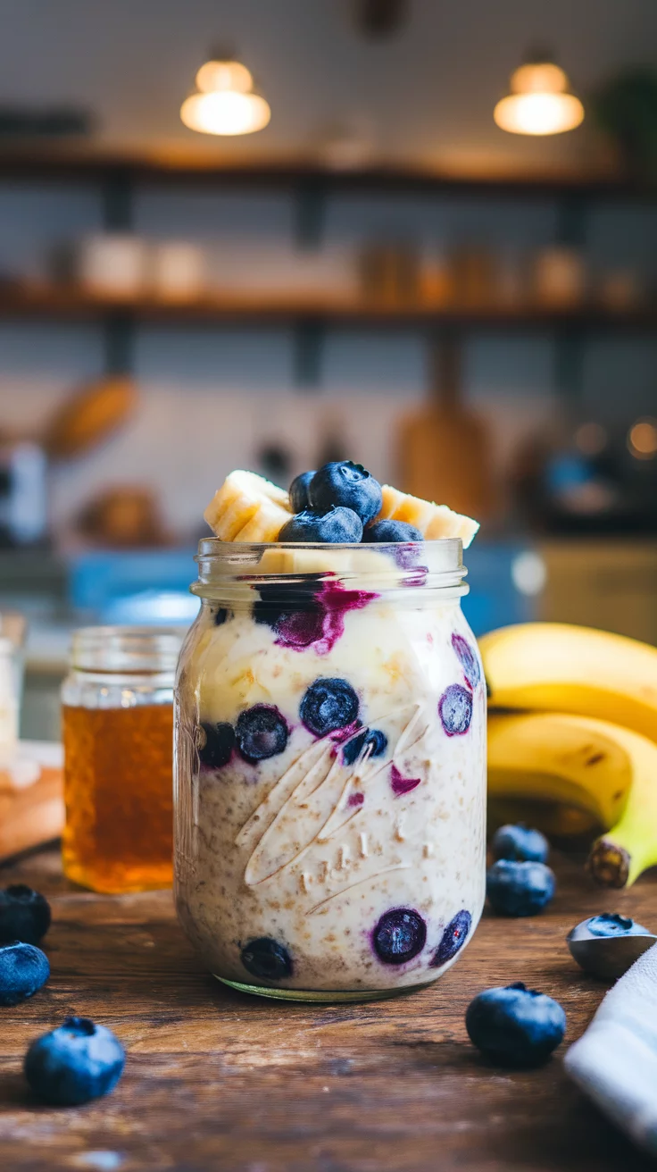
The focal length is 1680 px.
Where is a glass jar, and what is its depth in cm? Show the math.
Position in the image: (329, 768)
Opposite edges: (329, 547), (329, 1000)
Apparent span = 1000 − 547 = 453 px
True span ≈ 11.2 cm
Distance = focal length × true span / apparent span = 1680 × 11.2 / 453 = 41.5 cm
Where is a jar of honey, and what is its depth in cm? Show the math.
Position in the image: (119, 756)
Opposite edges: (116, 892), (123, 627)
Apparent span = √((123 − 116)² + (892 − 627)²) = 265 px
True span ≈ 8.0 cm
Distance = focal length × true span / apparent span = 1680 × 8.0 / 265 = 50.7 cm
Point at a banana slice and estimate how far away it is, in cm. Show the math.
Position in the image: (427, 515)
Opposite edges: (383, 499), (474, 533)
Apparent span = √((474 − 383)² + (533 − 499)²) = 97 px
True span ≈ 2.6 cm
Distance = focal length × true span / apparent span = 1680 × 2.6 / 97 = 45.0 cm
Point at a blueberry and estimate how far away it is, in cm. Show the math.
Position in the image: (515, 1025)
Opposite edges: (465, 1017), (565, 1032)
Apparent span = √((565 − 465)² + (1032 − 1017)²) = 101 px
True span ≈ 2.3 cm
Distance = focal length × true span / apparent span = 1680 × 2.3 / 101 = 38.3 cm
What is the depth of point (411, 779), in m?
0.415
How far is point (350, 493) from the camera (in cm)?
42.2
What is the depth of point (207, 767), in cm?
42.1
